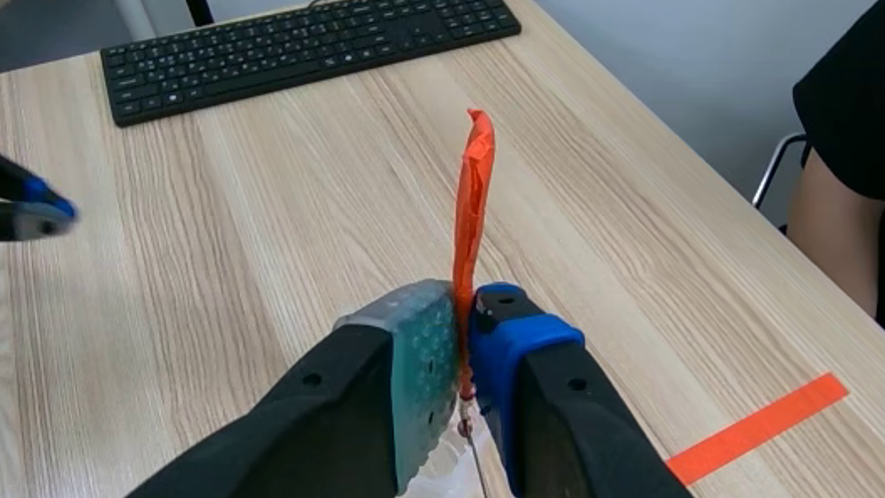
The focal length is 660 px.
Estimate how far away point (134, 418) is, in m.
0.431
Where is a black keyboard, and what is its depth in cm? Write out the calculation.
Position in the image: (161, 77)
Opposite edges: (107, 89), (501, 1)
Size in pixels = √((501 - 107)² + (89 - 1)²) = 404 px
Real size ≈ 41.7 cm
Depth = focal length · real size / size in pixels = 660 · 41.7 / 404 = 68.1 cm
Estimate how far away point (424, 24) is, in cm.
71.3
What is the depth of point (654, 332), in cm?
48.6
